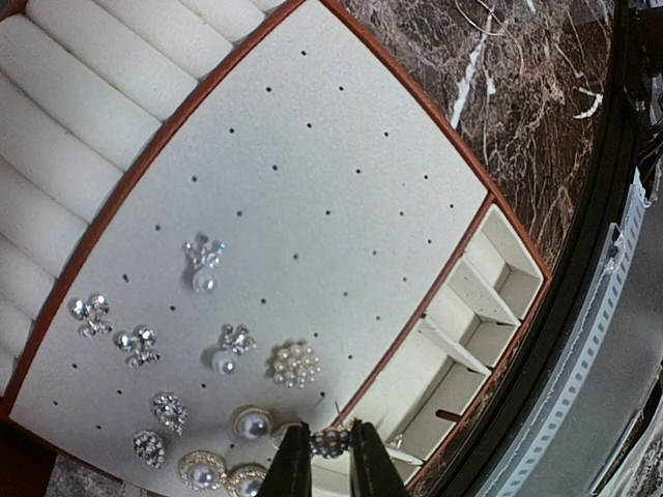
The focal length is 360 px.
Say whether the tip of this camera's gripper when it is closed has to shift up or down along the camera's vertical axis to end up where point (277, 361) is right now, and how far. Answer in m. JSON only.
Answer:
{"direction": "up", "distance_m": 0.023}

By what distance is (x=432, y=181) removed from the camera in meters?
0.106

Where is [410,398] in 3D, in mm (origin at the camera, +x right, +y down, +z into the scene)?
(39, 65, 144)

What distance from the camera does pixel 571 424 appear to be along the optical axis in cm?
23.4

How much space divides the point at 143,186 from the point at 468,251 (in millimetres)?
124

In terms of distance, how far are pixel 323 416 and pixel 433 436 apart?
0.063 m

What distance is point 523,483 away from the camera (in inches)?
8.67

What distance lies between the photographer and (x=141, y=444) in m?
0.081

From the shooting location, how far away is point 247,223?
86mm

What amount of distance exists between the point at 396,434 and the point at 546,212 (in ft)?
0.454

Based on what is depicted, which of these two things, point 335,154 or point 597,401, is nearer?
point 335,154

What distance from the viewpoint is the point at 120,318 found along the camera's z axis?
3.02 inches

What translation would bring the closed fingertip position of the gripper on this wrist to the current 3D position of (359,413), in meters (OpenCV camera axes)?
(0.013, 0.013, 0.041)

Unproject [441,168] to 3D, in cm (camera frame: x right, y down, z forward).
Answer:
(3.8, -2.6, 10.7)

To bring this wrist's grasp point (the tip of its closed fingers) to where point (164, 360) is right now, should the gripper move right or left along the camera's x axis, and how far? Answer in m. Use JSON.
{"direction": "left", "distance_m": 0.043}

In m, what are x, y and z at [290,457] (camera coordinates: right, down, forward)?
(-0.007, 0.047, 0.071)

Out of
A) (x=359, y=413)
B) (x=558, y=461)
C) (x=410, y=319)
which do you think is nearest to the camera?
(x=410, y=319)

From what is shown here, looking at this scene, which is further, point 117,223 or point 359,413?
point 359,413

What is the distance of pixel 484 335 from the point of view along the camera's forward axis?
0.147 metres

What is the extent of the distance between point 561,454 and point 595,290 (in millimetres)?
170

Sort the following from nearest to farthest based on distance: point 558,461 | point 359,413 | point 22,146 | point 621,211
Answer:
point 22,146, point 359,413, point 621,211, point 558,461

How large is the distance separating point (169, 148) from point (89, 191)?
2.2 cm

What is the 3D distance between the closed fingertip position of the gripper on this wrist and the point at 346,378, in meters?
0.020

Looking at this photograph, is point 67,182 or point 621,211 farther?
point 621,211

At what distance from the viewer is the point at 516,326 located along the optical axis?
0.449 feet

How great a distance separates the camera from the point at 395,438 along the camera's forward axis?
14.5 cm
